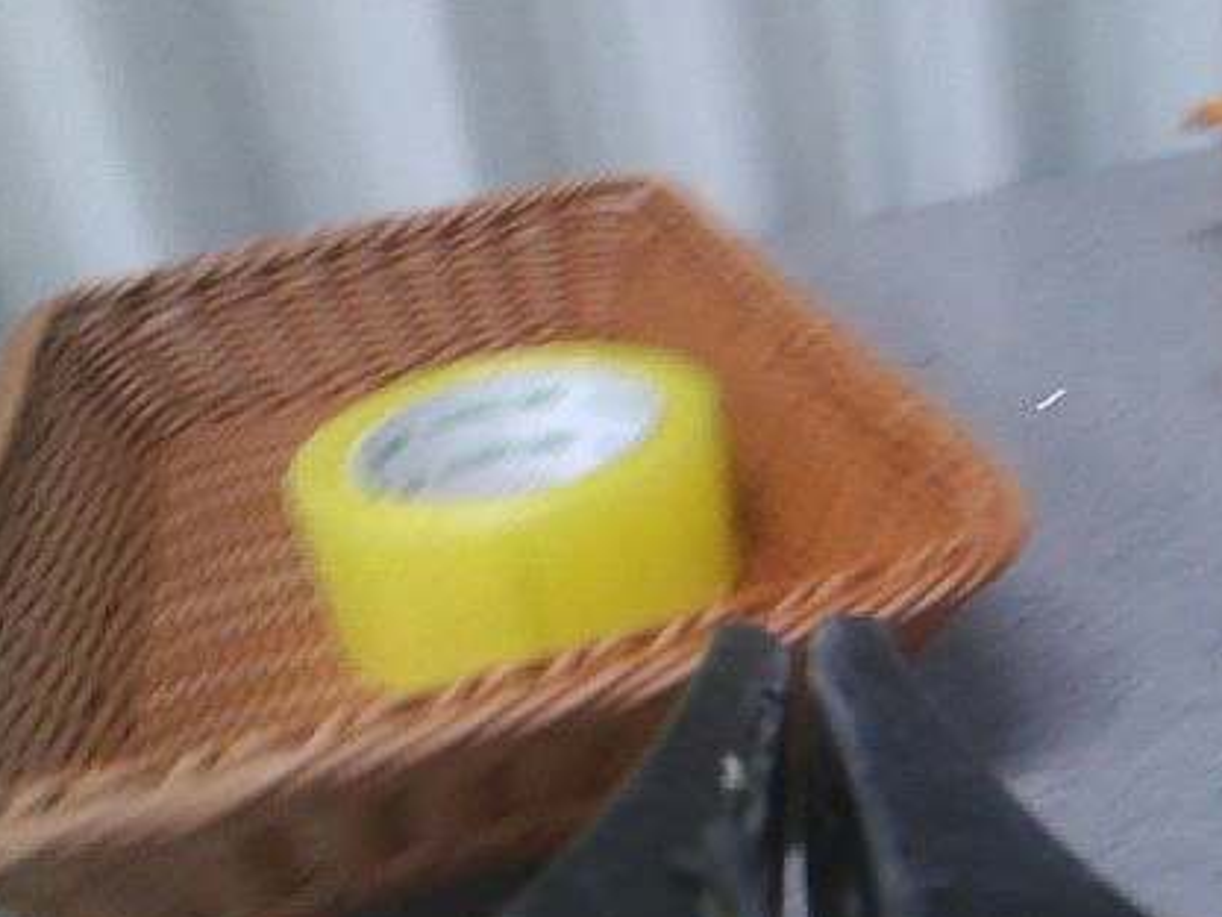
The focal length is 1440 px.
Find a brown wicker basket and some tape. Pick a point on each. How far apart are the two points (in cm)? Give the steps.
Brown wicker basket: at (110, 727), depth ≈ 35.6 cm
Tape: at (512, 506), depth ≈ 33.3 cm
Difference in the image plane ≈ 11.6 cm
Depth difference = 35.6 − 33.3 = 2.3 cm
Distance = √(difference in the image plane² + depth difference²) = √(11.6² + 2.3²) = 11.8 cm
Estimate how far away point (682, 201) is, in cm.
52.8
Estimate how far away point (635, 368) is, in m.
0.400
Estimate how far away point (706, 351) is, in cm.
47.3
